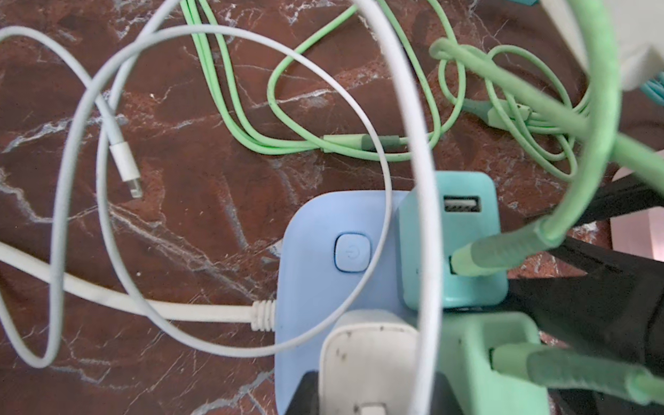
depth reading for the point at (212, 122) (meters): 0.198
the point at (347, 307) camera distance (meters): 0.143
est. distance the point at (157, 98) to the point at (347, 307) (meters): 0.144
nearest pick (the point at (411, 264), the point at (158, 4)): point at (411, 264)
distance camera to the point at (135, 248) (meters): 0.188
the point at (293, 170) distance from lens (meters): 0.194
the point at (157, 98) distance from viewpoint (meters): 0.200
